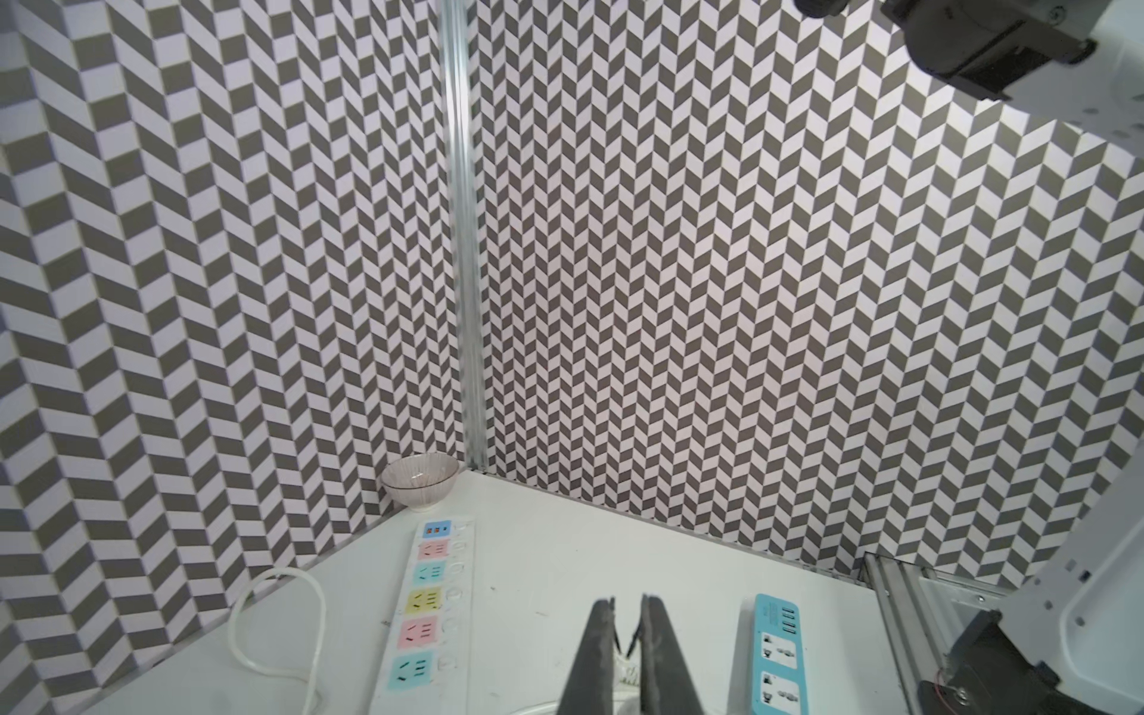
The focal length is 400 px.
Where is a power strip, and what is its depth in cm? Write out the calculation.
Pixel: (776, 661)
Opposite edges: (752, 654), (802, 654)
Apparent size = 802 - 752 = 50 px
Physical size ≈ 5.3 cm
Distance from the camera = focal length * physical size / apparent size = 400 * 5.3 / 50 = 42.4 cm
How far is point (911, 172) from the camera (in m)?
0.463
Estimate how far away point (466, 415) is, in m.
0.806
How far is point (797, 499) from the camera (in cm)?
60.0
